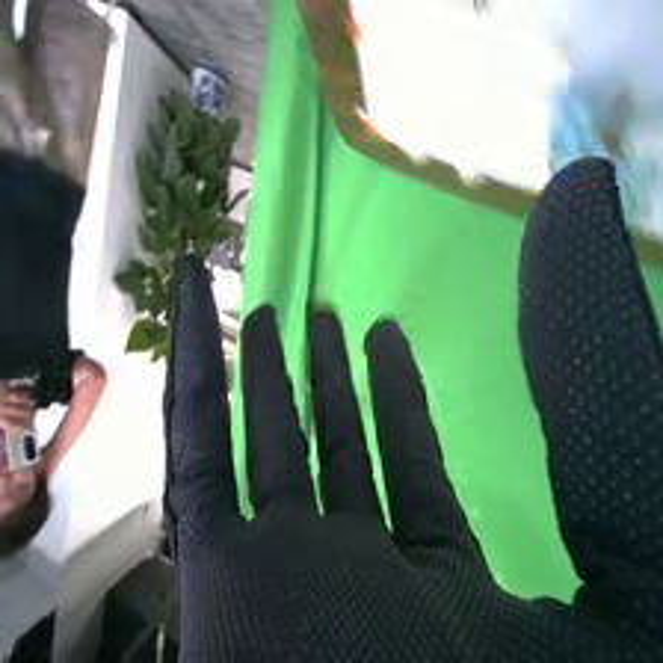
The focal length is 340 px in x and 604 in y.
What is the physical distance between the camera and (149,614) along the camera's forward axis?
2711 millimetres

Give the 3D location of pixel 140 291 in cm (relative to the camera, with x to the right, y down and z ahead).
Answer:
(-156.1, -17.2, 267.5)

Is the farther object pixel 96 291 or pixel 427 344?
pixel 96 291

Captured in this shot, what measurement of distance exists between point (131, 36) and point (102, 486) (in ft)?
6.620

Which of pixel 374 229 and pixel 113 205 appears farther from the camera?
pixel 113 205

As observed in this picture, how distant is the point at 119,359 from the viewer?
2777 millimetres

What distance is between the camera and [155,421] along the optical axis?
331.0cm

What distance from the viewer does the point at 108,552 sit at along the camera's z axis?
290.3 centimetres

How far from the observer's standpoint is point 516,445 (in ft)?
3.511

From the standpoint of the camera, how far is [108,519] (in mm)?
2870

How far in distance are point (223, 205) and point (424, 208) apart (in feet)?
6.714

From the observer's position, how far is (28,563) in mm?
2510

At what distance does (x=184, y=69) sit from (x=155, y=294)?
1.063 m

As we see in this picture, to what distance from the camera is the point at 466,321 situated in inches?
42.89

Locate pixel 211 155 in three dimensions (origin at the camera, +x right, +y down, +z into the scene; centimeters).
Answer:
(-94.8, -75.5, 256.9)

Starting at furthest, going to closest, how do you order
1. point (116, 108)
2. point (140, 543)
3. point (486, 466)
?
point (140, 543) → point (116, 108) → point (486, 466)

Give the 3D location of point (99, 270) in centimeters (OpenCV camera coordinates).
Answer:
(-175.0, -24.5, 246.4)

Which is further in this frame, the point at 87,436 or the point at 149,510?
the point at 149,510

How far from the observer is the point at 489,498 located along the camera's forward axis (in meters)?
1.085

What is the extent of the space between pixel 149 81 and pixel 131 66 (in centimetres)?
14.9

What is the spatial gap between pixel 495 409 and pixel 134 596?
10.119ft

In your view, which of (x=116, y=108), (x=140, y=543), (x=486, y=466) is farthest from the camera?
(x=140, y=543)

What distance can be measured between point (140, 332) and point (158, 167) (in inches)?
30.28
